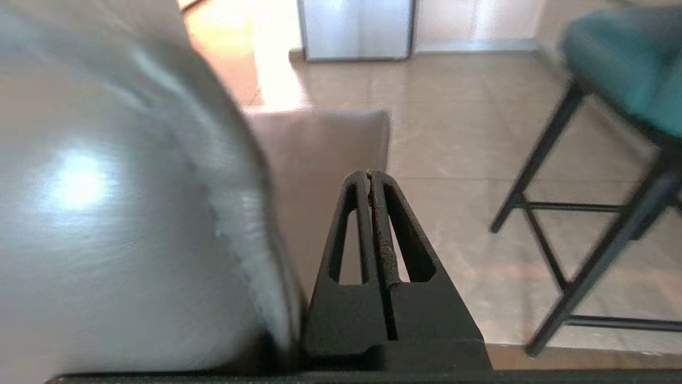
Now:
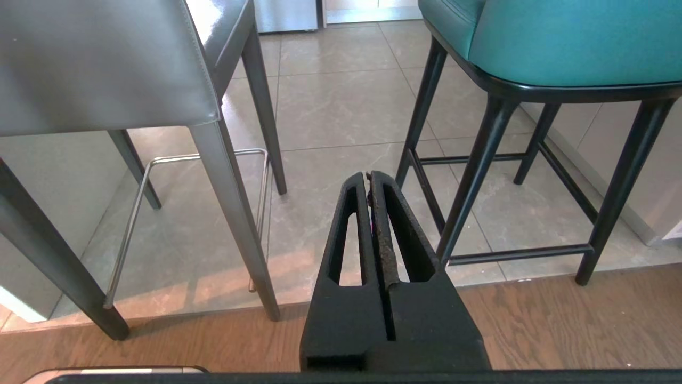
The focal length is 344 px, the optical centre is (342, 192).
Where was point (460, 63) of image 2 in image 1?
[623, 115]
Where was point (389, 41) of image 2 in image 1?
[481, 73]
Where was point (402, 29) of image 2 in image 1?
[493, 61]
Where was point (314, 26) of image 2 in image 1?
[403, 55]
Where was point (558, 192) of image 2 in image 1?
out of view
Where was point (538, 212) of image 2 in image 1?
[663, 275]
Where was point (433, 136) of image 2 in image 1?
hidden
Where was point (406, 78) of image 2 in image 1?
[500, 112]
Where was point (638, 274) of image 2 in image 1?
out of view
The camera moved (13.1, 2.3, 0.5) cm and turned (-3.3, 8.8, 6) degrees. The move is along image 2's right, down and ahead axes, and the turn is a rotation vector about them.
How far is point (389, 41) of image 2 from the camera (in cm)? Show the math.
Same point in image 1: (481, 73)
Lens distortion: small
Corrected for the turn = (481, 73) rotated by (3.3, -8.8, -6) degrees = (412, 45)
Shift in x = 412 - 389 = 23 px
Pixels from centre = 412 - 342 = 70 px
Depth = (focal length * move right - pixels from centre * move ahead) / shift = (344 * 13.1 - 70 * 0.5) / 23 = (4506.4 - 35) / 23 = 4471.4 / 23 = 194.4 cm
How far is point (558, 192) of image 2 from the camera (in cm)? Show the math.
Same point in image 1: out of view, so can't triangulate
Depth ≈ 109.1 cm
